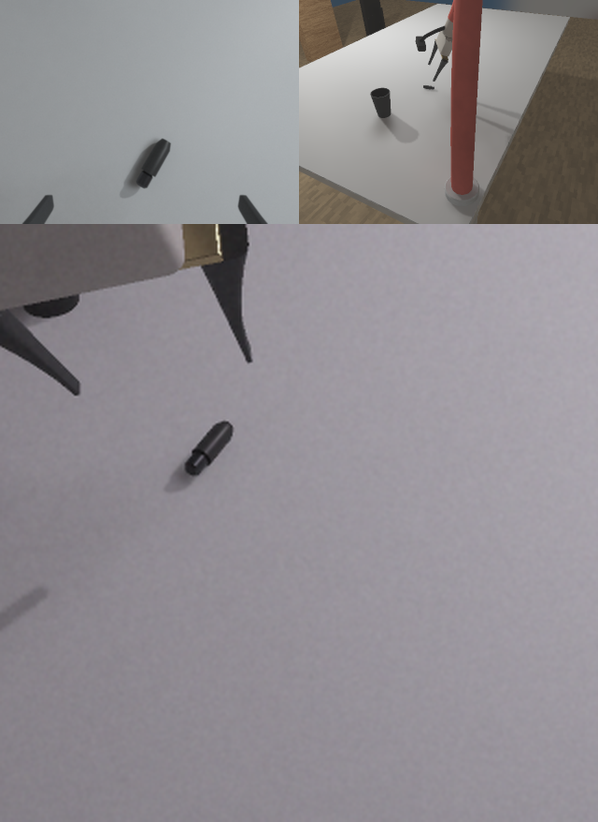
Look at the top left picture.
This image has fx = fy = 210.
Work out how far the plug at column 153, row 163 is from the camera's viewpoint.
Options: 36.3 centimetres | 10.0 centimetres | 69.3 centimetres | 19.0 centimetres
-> 19.0 centimetres
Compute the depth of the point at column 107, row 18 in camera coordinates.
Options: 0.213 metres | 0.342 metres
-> 0.213 metres
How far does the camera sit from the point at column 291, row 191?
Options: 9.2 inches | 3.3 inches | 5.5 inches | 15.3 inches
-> 9.2 inches
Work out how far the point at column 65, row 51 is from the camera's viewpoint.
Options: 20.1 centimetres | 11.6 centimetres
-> 20.1 centimetres
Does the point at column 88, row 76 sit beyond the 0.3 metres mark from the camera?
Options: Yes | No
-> No
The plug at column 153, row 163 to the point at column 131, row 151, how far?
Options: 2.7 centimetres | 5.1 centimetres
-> 2.7 centimetres
